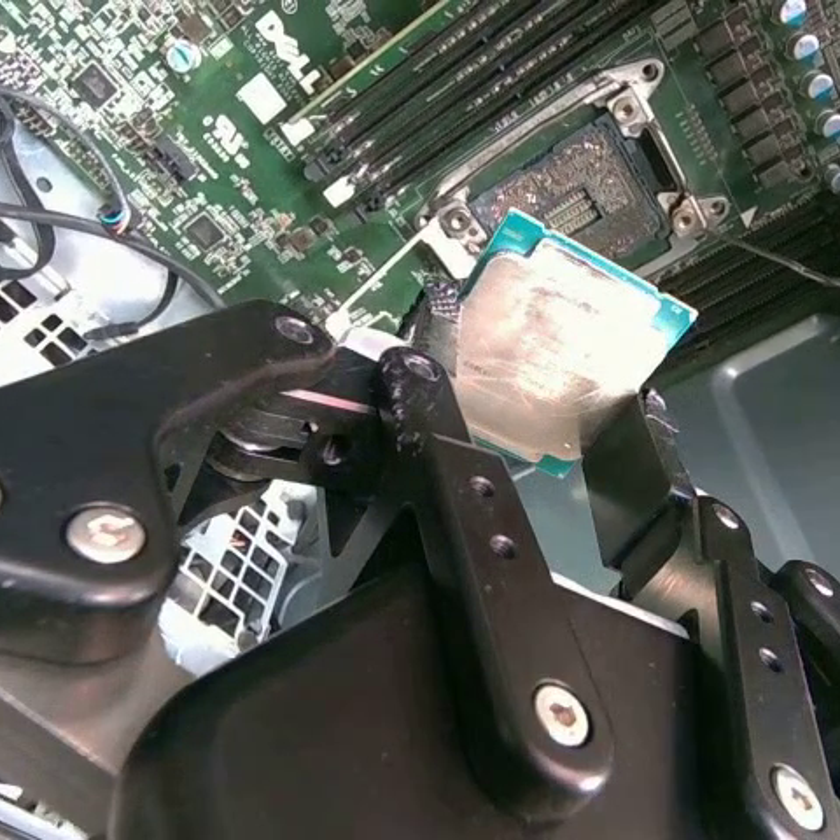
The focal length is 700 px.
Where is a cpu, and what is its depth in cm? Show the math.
Pixel: (562, 349)
Edges: (467, 280), (620, 400)
Size in the image = √((620 − 467)² + (400 − 280)²) = 194 px
Actual size ≈ 4.2 cm
Distance = focal length × actual size / size in the image = 700 × 4.2 / 194 = 15.2 cm
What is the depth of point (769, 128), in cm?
24.0
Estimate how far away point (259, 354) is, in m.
0.10
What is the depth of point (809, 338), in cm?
28.3
